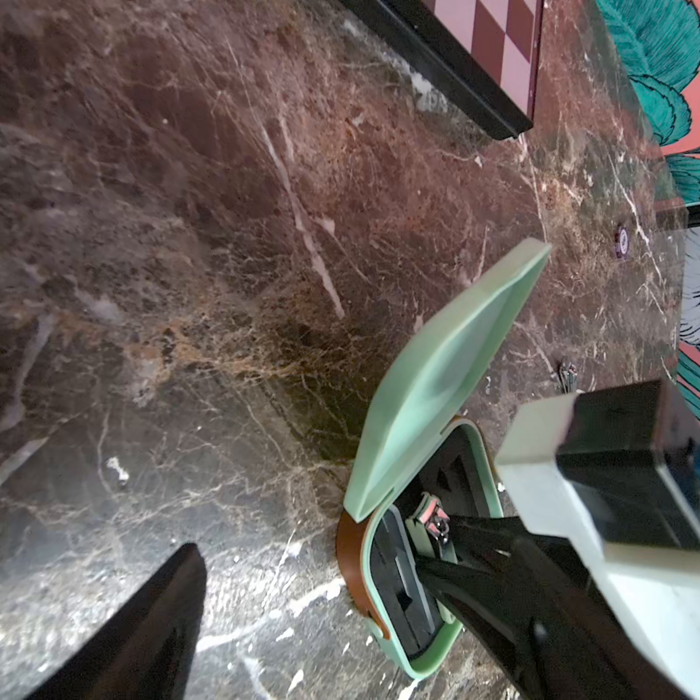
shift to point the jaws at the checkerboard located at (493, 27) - Right by 3.1 in / up by 5.3 in
